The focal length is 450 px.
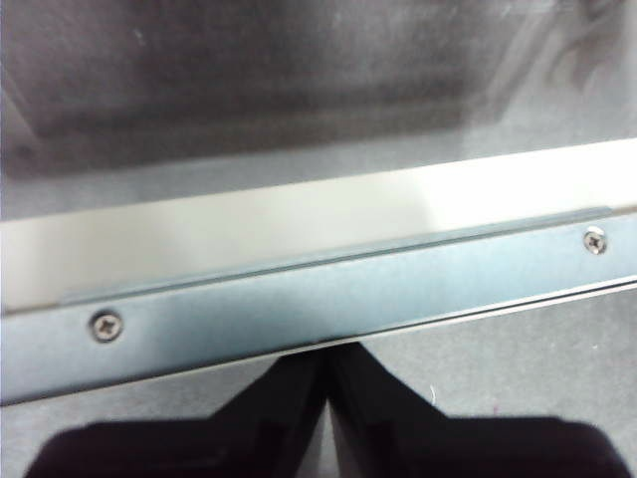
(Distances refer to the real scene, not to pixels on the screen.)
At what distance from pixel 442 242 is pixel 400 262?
15 mm

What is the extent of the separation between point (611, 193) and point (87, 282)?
0.145 m

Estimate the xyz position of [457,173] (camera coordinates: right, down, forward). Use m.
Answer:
(0.038, -0.019, 0.132)

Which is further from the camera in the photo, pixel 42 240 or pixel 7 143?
pixel 7 143

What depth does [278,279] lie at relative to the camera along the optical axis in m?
0.109

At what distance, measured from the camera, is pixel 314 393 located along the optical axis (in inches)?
3.84

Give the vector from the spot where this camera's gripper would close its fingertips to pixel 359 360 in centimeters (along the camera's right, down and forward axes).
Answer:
(0.7, -0.3, -2.3)

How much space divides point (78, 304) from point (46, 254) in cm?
2.0

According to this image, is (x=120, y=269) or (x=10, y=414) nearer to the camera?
(x=120, y=269)

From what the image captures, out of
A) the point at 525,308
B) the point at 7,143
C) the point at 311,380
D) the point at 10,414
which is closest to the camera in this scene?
the point at 311,380

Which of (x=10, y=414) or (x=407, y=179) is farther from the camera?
(x=10, y=414)

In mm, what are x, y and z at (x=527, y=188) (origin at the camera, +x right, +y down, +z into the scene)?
(58, -15, 131)

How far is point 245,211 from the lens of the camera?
0.401 ft

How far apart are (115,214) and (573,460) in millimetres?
111

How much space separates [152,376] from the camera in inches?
3.94

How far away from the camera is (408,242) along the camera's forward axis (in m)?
0.124

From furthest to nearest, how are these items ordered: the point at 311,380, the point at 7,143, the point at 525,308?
the point at 7,143 → the point at 525,308 → the point at 311,380

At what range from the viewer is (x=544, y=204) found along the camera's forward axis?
0.426 feet

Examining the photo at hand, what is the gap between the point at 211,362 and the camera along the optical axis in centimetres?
10.2

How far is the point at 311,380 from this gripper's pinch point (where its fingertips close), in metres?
0.029

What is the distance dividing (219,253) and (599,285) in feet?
0.319

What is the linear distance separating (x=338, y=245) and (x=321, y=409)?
0.042 meters

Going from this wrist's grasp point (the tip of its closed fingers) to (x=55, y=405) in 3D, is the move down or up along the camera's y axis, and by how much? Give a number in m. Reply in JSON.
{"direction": "down", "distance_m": 0.036}

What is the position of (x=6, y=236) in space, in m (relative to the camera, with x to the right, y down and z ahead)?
(-0.080, -0.001, 0.113)

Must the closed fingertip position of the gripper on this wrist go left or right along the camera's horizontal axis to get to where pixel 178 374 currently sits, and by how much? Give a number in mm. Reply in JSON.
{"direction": "left", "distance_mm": 34}

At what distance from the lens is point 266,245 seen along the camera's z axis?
0.120 m

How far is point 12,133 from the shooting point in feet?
0.495
